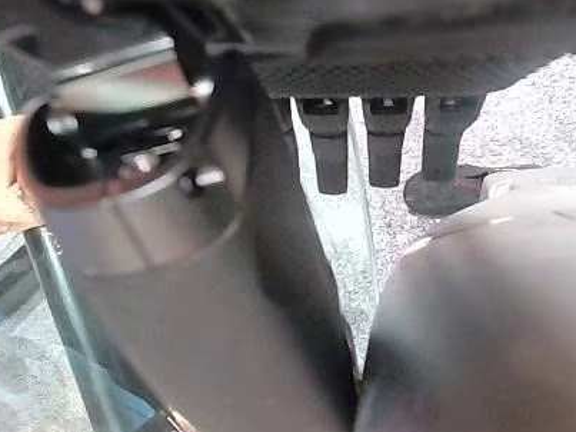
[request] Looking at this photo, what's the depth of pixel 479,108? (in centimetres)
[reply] 10.3
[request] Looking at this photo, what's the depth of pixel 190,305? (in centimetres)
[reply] 6.4
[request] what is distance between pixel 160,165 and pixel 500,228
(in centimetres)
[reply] 10.2
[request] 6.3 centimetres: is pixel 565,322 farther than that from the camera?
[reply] Yep
